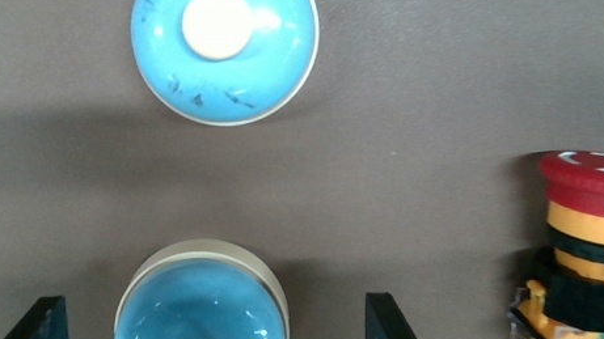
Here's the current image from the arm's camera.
1. In this wrist-cam shot, is the red push button at (598, 250) right of the fingers? (Y/N)
Y
